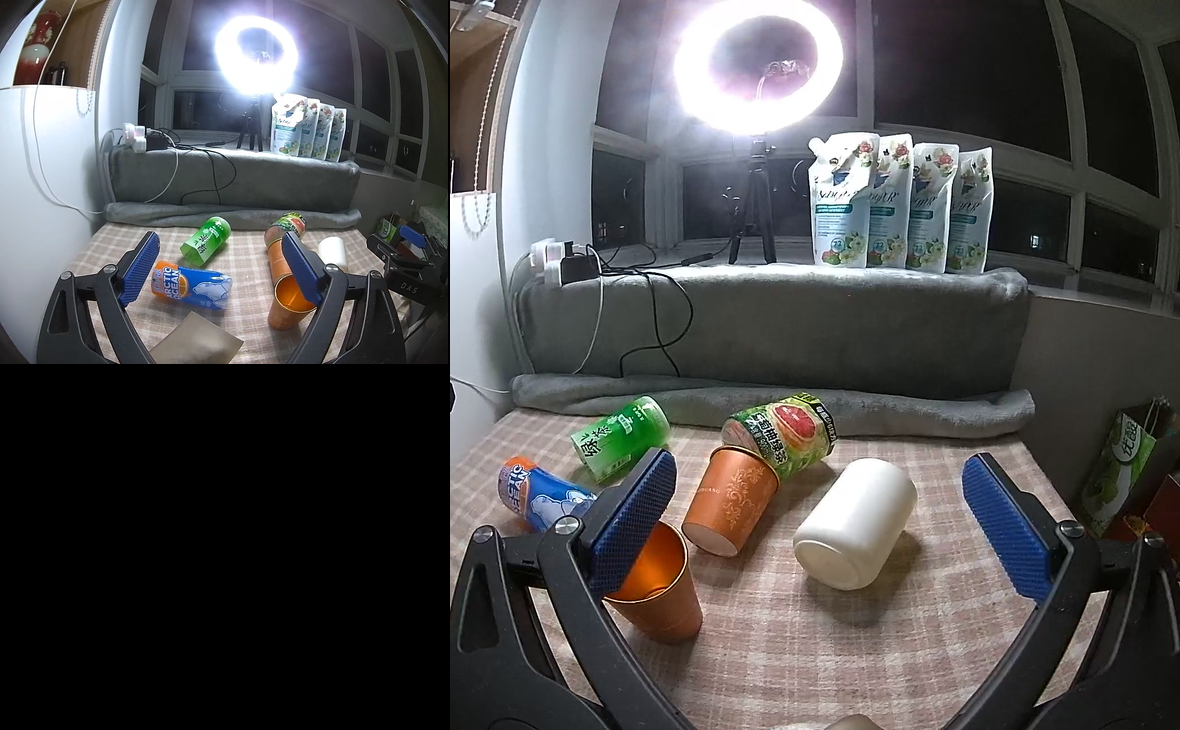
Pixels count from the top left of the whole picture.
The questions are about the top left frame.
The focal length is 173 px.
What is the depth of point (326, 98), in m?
1.065
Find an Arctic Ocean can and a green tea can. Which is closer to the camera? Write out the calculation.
Arctic Ocean can: at (193, 286), depth ≈ 22.4 cm
Green tea can: at (206, 245), depth ≈ 33.0 cm
Compare the depths: 22.4 < 33.0
Closer to the camera: Arctic Ocean can
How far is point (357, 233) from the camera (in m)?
0.431
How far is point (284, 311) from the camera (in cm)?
16.7
